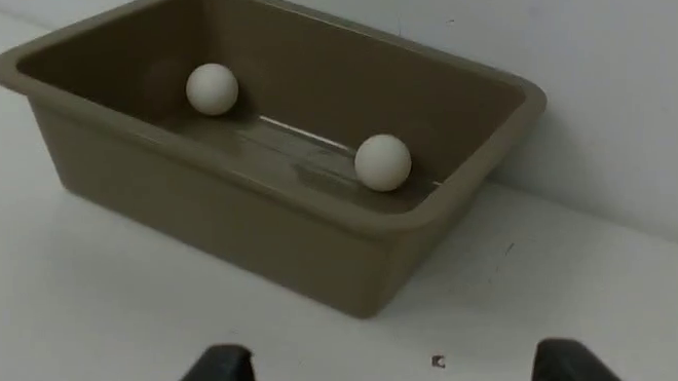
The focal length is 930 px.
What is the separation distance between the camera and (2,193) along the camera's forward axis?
64.0cm

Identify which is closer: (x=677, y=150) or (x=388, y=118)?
(x=677, y=150)

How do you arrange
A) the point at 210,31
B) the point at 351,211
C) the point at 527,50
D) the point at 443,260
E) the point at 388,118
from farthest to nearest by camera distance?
the point at 210,31, the point at 388,118, the point at 527,50, the point at 443,260, the point at 351,211

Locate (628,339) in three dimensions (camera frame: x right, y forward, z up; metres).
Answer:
(0.175, 0.562, -0.090)

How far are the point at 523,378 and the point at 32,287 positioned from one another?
0.29 m

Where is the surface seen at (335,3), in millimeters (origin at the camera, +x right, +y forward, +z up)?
(-3, 718, 145)

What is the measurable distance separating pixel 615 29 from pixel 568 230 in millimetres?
145

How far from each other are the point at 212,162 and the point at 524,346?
0.694ft

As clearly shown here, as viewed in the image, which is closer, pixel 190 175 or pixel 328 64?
pixel 190 175

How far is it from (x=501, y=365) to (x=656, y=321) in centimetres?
11.7

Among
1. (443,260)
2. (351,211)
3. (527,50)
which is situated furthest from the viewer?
(527,50)

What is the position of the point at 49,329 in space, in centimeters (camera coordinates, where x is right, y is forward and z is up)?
(-16.1, 52.9, -7.7)

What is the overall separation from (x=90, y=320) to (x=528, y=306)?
10.37 inches

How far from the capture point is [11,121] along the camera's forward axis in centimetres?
72.3

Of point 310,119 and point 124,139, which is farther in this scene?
point 310,119

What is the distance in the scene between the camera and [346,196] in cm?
67.4

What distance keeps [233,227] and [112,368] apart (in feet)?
0.35

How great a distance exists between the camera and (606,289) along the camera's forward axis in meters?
0.60

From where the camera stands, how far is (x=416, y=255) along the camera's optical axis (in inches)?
22.22

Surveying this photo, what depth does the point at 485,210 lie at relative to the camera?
676 mm

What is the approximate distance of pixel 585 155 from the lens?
2.206ft

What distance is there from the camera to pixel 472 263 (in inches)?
24.31

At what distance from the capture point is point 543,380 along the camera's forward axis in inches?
4.24
